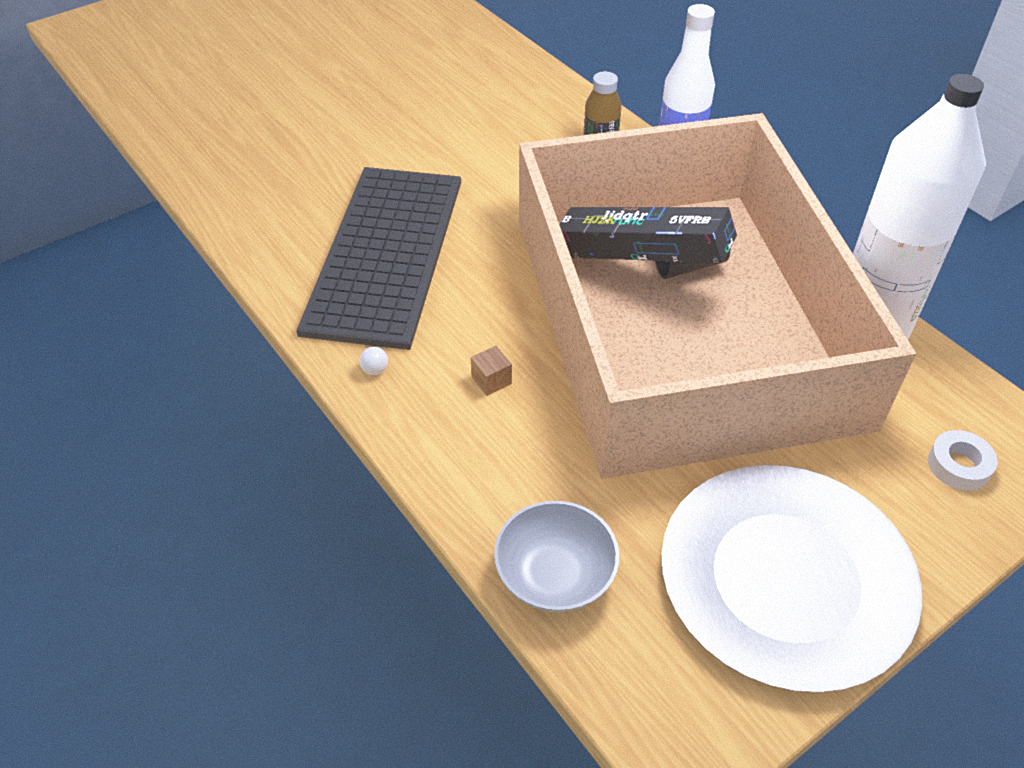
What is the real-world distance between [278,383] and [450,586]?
574 millimetres

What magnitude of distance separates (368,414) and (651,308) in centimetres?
34.9

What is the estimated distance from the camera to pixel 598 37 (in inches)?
109.20

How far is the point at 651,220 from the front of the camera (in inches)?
42.42

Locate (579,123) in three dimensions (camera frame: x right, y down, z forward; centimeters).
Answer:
(9.5, -36.5, 137.3)

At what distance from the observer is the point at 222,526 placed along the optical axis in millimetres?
1720

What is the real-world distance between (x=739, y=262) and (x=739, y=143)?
0.15 metres

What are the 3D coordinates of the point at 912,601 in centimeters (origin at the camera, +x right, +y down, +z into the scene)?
(35.7, 19.4, 87.4)

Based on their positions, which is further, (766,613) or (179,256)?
(179,256)

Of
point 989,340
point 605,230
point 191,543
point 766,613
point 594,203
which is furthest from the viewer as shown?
point 989,340

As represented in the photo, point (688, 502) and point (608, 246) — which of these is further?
point (608, 246)

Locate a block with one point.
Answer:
(491, 370)

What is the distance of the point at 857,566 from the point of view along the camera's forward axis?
91.0cm

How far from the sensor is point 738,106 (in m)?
2.55

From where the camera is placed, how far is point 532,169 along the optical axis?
111.1 centimetres

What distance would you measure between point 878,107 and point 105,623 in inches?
85.86

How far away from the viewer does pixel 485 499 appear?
0.96 metres

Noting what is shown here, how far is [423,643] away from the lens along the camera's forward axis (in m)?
1.58
